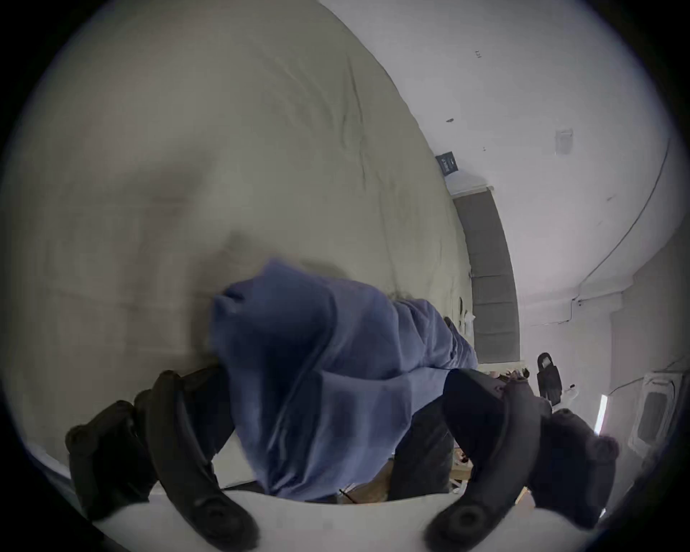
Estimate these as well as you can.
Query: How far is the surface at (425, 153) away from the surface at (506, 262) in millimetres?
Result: 761 millimetres
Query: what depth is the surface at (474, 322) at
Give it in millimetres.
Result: 944 millimetres
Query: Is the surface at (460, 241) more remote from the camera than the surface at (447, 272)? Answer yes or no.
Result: yes
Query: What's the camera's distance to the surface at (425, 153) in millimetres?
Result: 723 millimetres
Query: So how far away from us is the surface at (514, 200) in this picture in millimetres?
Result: 1193 millimetres
